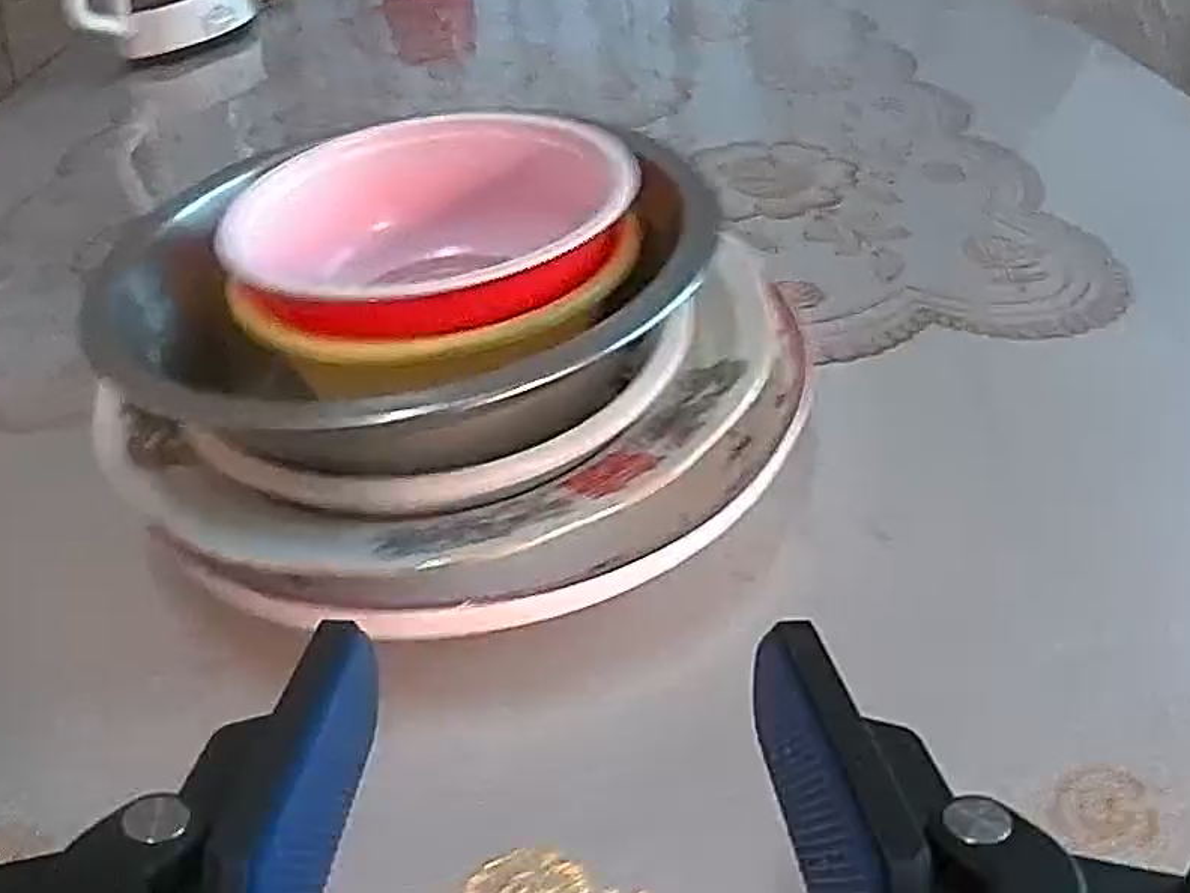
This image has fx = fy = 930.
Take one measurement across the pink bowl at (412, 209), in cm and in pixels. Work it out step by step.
Actual size ≈ 11.8 cm
Opposite edges: (215, 249), (636, 165)
Size in the image = sqrt((636 - 215)^2 + (249 - 165)^2) = 429 px
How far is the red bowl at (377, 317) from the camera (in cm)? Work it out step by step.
Actual size ≈ 8.1 cm
Opposite edges: (288, 324), (608, 261)
Size in the image = sqrt((608 - 288)^2 + (324 - 261)^2) = 326 px
Depth = focal length * actual size / size in the image = 930 * 8.1 / 326 = 23.1 cm
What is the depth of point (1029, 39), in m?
0.572
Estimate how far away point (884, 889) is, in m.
0.067
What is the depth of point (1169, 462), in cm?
24.0
